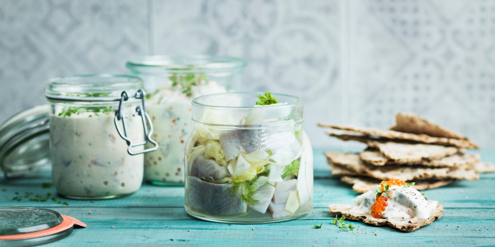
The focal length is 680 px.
Operator: Seen from the camera, which is farther off, the spot at (399, 57) or the crispbread cracker near (393, 136)?
Robot: spot at (399, 57)
Operator: What's the distance from my viewpoint to the metal wire clasp (centimeters)? Number only.
Robot: 52.5
Operator: Pick the farther one: the glass jar lid near (184, 64) or the glass jar near (248, 159).
Robot: glass jar lid
Operator: So how far away from us is the spot at (61, 162) in this picture (centimeters)? Number only.
Robot: 52.4
Operator: What depth does the camera see the spot at (311, 119) at (centimeters)? Number only.
Robot: 72.7
